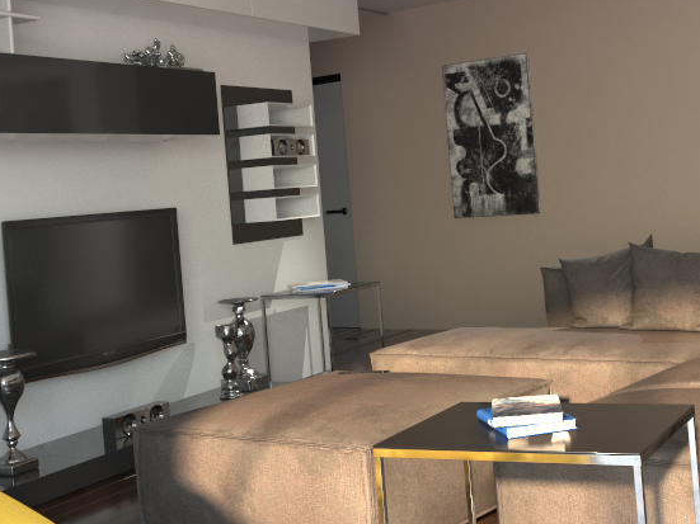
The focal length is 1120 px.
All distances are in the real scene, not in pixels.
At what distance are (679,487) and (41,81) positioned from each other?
3162 mm

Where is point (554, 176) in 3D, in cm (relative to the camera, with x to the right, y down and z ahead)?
(146, -61, 790)

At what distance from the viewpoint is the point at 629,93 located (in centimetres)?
745

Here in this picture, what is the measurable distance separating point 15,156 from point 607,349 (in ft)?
8.93

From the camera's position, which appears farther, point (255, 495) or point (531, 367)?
point (531, 367)

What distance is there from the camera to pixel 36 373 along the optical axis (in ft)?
16.4

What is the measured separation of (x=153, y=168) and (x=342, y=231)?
140 inches

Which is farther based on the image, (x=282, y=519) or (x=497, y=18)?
(x=497, y=18)

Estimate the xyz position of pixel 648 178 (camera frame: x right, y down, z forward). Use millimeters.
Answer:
(2027, -565, 7422)

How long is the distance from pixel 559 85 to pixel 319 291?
2.54m

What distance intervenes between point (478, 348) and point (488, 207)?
3540mm

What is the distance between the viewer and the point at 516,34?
7.98 m

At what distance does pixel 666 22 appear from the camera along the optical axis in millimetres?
7217

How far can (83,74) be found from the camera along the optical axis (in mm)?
4937

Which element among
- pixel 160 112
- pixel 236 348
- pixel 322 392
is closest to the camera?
pixel 322 392

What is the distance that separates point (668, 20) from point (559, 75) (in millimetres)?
905

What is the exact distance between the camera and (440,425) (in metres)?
2.60

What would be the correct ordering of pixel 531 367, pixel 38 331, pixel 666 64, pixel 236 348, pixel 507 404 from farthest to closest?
pixel 666 64 > pixel 236 348 > pixel 38 331 > pixel 531 367 > pixel 507 404

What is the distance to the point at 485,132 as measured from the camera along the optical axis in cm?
820

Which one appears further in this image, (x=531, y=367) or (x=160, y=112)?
(x=160, y=112)

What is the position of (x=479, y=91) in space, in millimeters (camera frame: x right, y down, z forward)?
(961, -1264, 8200)

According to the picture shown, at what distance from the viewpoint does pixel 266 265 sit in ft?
22.0

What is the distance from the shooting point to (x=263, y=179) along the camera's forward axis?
6.44m
